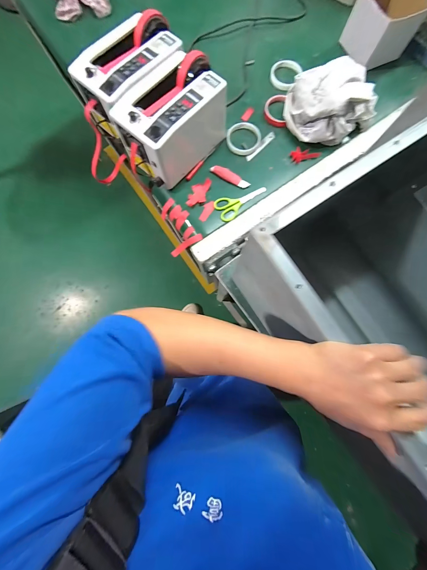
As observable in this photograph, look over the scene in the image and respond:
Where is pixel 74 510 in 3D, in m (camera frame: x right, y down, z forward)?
(-0.076, 0.122, 0.145)

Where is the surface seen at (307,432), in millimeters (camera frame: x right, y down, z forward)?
(204, 314, 537)

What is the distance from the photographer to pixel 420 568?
1.245 feet

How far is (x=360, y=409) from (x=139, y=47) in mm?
718

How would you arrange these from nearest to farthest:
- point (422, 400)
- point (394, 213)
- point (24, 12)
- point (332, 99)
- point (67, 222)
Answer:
point (422, 400)
point (394, 213)
point (332, 99)
point (24, 12)
point (67, 222)

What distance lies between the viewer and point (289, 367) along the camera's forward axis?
232 millimetres

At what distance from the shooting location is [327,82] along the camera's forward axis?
499 mm

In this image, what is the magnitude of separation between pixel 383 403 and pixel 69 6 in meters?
1.125

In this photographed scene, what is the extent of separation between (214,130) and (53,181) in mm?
1180

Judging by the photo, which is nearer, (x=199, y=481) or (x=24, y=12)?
(x=199, y=481)

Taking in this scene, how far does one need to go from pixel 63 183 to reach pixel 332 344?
5.155 feet

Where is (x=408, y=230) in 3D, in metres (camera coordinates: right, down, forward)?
(0.353, -0.101, 0.414)

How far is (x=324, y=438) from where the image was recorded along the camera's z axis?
0.515 meters

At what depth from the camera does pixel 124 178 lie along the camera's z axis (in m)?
1.396

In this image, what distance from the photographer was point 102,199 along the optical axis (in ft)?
4.582

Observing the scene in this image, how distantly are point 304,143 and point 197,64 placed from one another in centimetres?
29.9

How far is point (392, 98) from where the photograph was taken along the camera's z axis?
0.565 metres

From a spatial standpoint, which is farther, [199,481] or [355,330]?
[355,330]

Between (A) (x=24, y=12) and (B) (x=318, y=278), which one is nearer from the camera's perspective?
(B) (x=318, y=278)

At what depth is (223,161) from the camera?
588 millimetres

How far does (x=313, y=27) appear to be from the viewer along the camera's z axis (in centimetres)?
63.3

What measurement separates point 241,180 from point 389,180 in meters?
0.308

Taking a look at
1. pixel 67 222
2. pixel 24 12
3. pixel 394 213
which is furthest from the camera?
pixel 67 222
